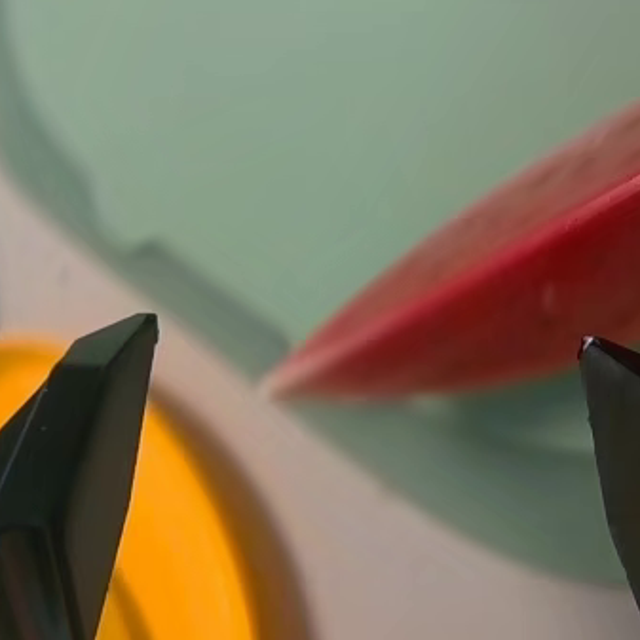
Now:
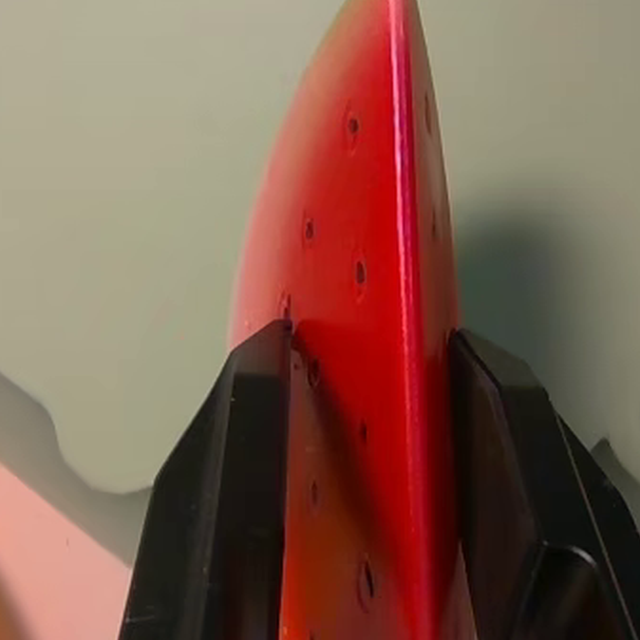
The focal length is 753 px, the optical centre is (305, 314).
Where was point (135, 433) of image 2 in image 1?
hidden
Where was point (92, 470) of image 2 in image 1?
hidden
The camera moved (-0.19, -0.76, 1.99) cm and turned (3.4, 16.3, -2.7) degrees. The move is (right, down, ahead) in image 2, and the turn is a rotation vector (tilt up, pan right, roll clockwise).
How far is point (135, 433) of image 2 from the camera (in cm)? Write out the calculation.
In image 1: hidden, so can't triangulate
Estimated depth: about 20.6 cm
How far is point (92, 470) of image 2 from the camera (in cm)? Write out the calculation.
In image 1: hidden, so can't triangulate
Estimated depth: about 21.0 cm
